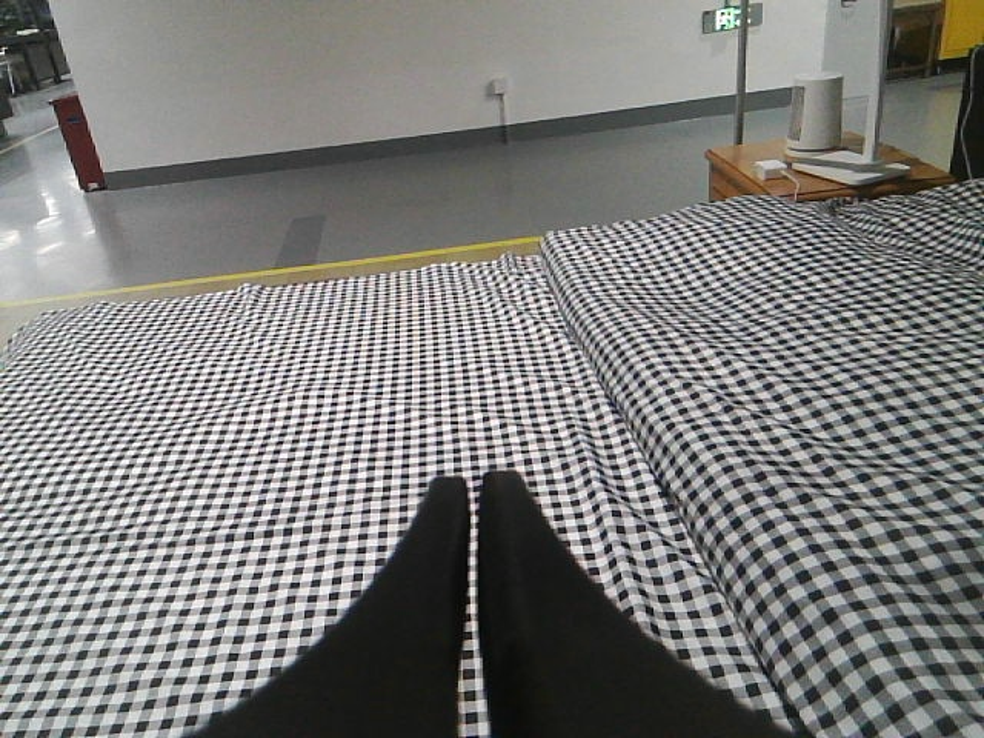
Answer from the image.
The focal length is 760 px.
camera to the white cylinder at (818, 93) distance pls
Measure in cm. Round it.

180

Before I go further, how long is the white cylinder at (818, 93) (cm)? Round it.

18

